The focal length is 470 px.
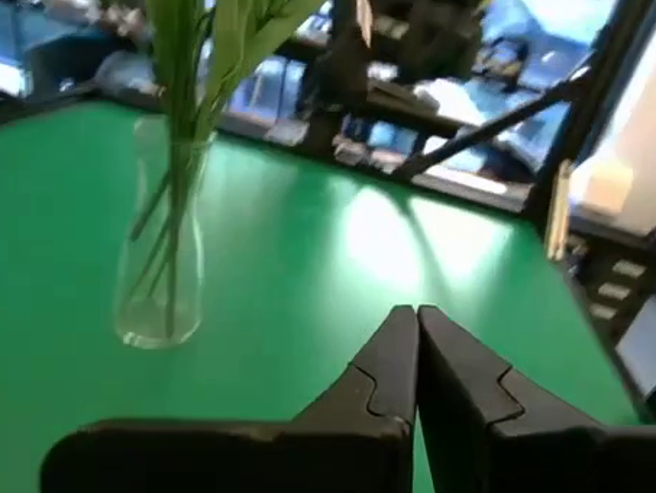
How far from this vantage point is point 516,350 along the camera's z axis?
43.7 centimetres

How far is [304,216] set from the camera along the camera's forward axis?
573 millimetres

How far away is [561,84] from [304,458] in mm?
751

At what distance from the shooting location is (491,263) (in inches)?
23.25

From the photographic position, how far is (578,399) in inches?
15.53

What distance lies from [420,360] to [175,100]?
9.49 inches

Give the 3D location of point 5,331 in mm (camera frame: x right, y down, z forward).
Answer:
(-212, 56, 320)

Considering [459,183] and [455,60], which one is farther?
[459,183]

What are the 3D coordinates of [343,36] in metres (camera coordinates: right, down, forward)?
(0.023, -0.295, 0.662)

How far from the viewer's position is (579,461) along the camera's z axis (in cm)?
3.4

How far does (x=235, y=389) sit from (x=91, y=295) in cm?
14.0

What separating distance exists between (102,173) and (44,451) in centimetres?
35.9

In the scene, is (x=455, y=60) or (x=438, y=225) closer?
(x=455, y=60)

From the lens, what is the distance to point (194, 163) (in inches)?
11.58

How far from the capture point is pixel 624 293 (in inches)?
30.05

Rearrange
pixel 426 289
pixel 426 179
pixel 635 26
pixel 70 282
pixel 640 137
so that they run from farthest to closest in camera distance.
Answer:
pixel 640 137
pixel 426 179
pixel 635 26
pixel 426 289
pixel 70 282

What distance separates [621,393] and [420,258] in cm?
24.5

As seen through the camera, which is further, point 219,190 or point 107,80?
point 107,80

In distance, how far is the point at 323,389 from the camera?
1.115 feet

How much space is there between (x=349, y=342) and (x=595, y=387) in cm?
23.6

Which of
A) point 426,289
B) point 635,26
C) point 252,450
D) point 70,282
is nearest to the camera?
point 252,450

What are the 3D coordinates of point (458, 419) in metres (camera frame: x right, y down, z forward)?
(0.017, 0.023, 0.061)

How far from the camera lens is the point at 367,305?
44.4 centimetres
